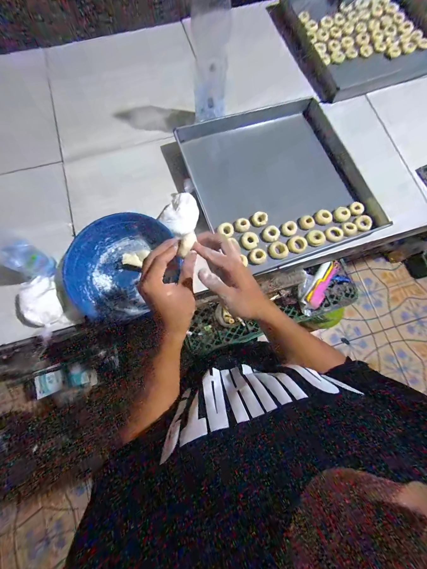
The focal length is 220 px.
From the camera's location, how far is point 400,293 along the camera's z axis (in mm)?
1524

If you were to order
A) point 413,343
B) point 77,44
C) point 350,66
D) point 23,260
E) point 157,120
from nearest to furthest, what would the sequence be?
point 23,260
point 77,44
point 157,120
point 350,66
point 413,343

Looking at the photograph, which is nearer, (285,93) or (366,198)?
(366,198)

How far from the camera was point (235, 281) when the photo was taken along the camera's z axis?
33.7 centimetres

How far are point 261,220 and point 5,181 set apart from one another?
641 millimetres

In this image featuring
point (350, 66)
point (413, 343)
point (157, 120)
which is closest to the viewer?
point (157, 120)

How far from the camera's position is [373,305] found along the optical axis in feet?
4.909

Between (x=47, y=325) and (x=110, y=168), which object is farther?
(x=110, y=168)

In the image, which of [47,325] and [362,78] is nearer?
[47,325]

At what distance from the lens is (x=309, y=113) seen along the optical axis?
0.683 metres

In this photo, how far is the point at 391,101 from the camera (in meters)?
1.059

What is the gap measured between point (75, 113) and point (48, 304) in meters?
0.520

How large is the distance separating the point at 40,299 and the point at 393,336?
6.294ft

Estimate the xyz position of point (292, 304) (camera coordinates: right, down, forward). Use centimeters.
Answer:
(26.2, 6.8, 74.2)

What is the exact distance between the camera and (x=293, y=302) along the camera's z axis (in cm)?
73.9

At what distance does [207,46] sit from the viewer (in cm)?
80.3

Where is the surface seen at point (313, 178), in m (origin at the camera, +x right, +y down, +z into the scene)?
(0.342, -0.362, 0.766)

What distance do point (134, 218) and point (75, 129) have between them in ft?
1.132

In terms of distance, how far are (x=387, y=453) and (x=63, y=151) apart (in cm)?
90.2

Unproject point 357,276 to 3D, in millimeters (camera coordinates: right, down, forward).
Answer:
(955, -55, 1477)

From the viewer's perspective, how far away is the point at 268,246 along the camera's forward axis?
59.6cm

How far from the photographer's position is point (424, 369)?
1465 millimetres

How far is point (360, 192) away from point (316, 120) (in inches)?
10.28
